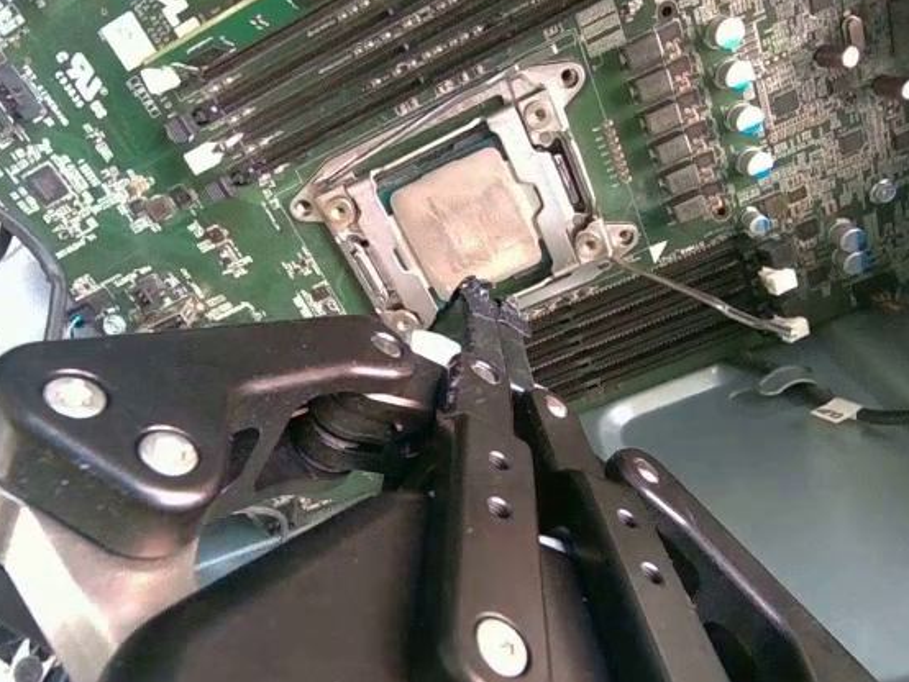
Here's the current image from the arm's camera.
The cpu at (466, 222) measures 4.2 cm across.
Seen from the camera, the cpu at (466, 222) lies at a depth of 21.2 cm.
